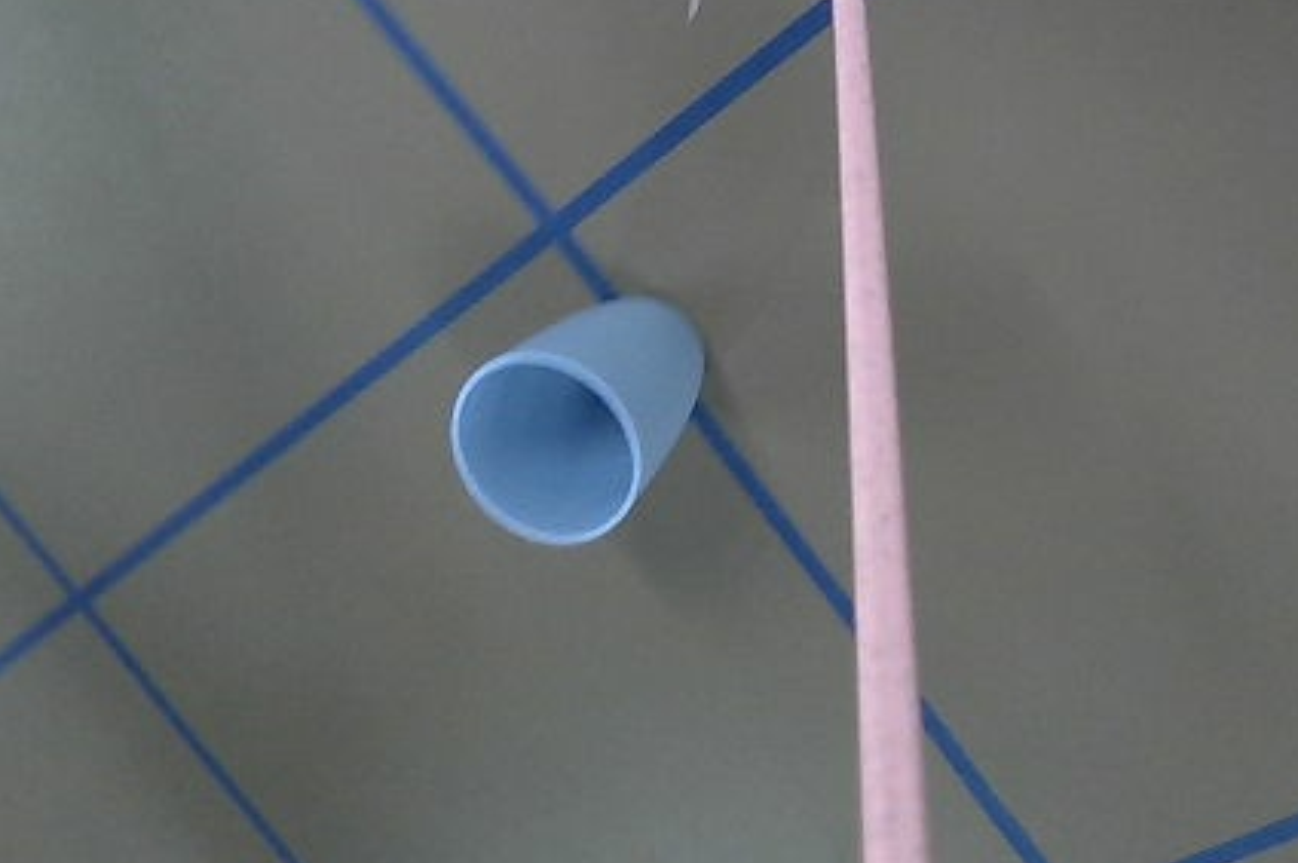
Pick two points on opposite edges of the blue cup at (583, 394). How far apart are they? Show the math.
True size ≈ 11.1 cm
Opposite edges: (496, 521), (648, 302)
Size in the image = √((648 − 496)² + (521 − 302)²) = 267 px
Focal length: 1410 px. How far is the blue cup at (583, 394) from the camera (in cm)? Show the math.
Distance = focal length × true size / size in the image = 1410 × 11.1 / 267 = 58.6 cm
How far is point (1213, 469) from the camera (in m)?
0.567
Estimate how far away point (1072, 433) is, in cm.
58.2
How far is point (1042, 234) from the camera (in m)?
0.559
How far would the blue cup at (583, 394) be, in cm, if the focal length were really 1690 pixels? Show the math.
Distance = focal length × true size / size in the image = 1690 × 11.1 / 267 = 70.3 cm
